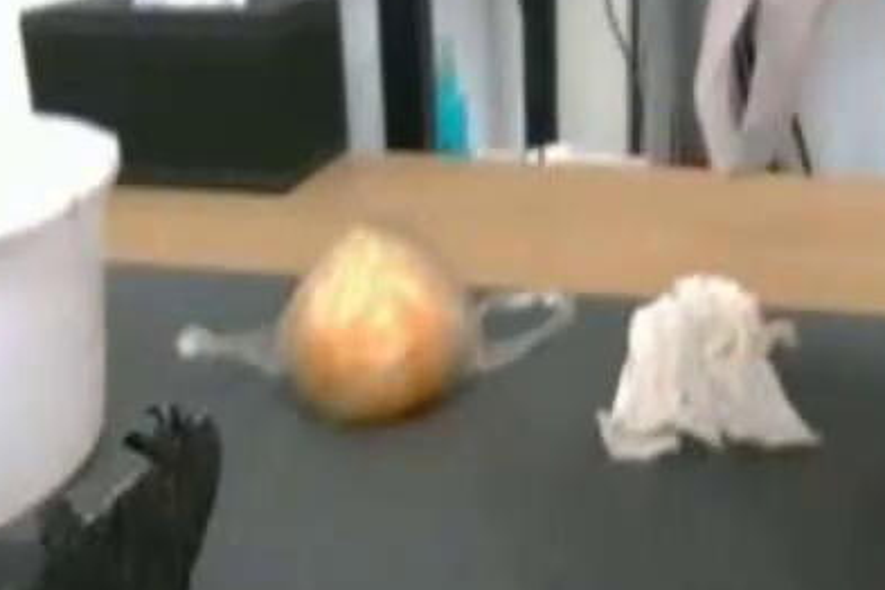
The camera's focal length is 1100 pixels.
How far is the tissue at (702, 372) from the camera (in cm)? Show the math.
True size ≈ 7.9 cm
Edges: (694, 275), (709, 443)
Size in the image = √((709 − 694)² + (443 − 275)²) = 169 px
Distance from the camera = focal length × true size / size in the image = 1100 × 7.9 / 169 = 51.4 cm
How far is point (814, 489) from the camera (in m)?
0.459
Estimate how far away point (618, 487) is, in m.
0.463
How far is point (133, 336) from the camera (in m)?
0.590
